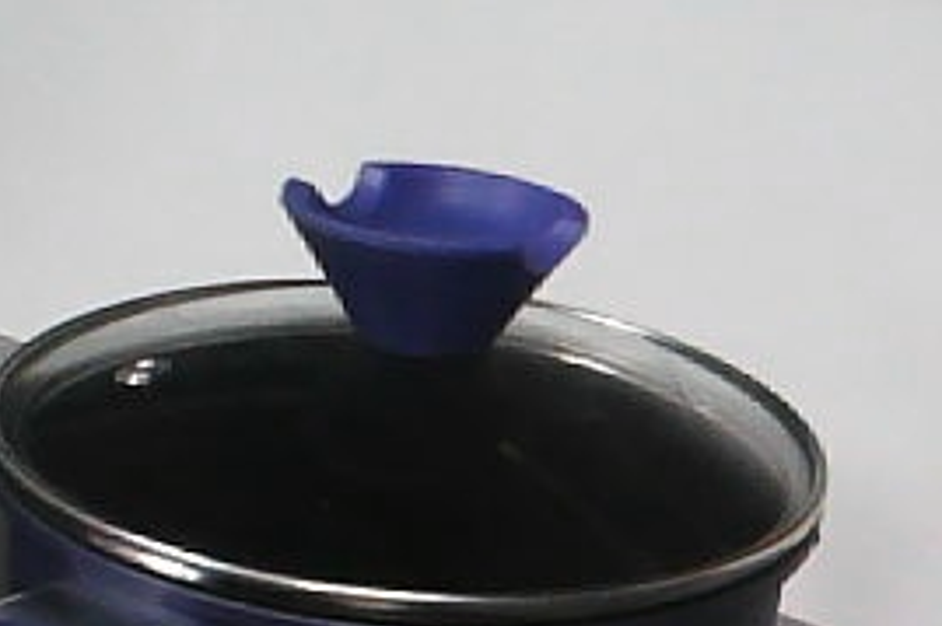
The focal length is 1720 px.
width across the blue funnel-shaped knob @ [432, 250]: 0.047 m.
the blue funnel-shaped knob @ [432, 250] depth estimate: 0.316 m.
